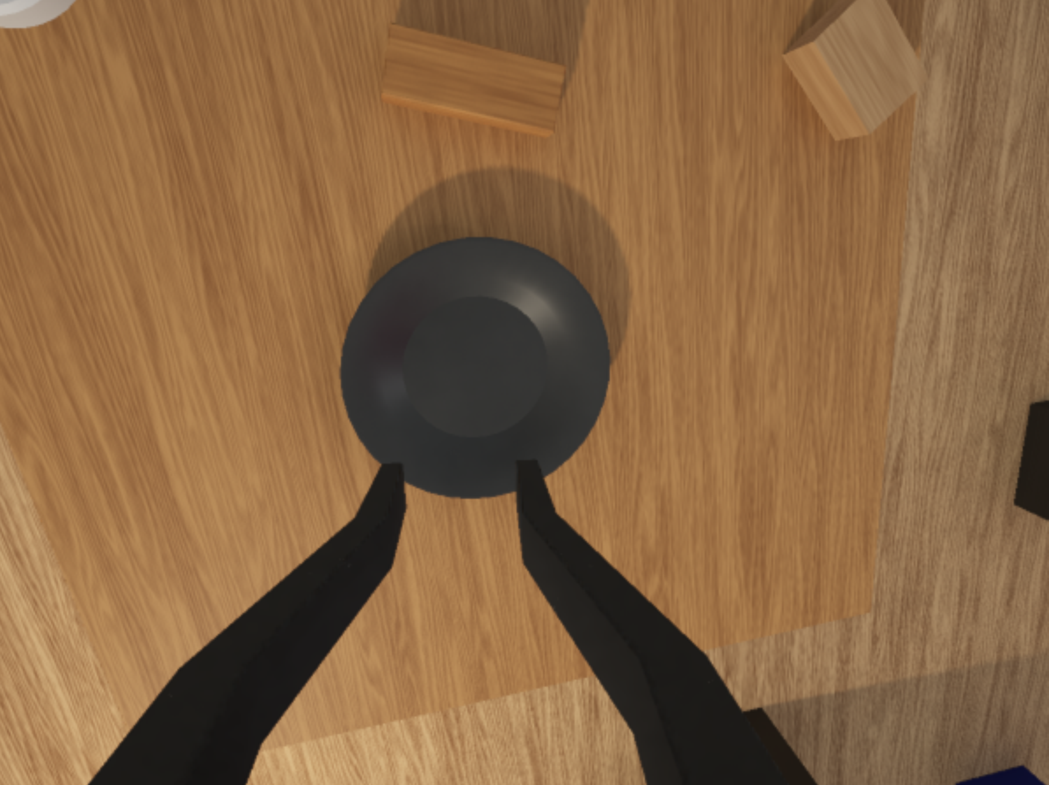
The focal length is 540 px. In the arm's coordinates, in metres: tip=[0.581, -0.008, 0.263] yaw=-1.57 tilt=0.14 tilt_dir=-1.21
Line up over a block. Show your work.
Block: at (471, 81)
Spot straight below the gripper: (431, 341)
Gap right in the picture ≈ 0.029 m
Gap up in the picture ≈ 0.145 m
Picture right, in the arm's axes = (cos(yaw), sin(yaw)) = (cos(-1.57), sin(-1.57)) = (0.001, -1.000)
Picture up, in the arm's axes = (-sin(yaw), cos(yaw)) = (1.000, 0.001)
Move = gap right · picture right + gap up · picture up = 0.029 · (0.001, -1.000) + 0.145 · (1.000, 0.001) = (0.145, -0.029) m
New position = tip + move = (0.581, -0.008) + (0.145, -0.029) = (0.726, -0.037) m
Length of the move = √(0.145² + (-0.029)²) = 0.148 m
Lined up before the move (within 0.02 m)? 0.148 ≥ 0.02, so no
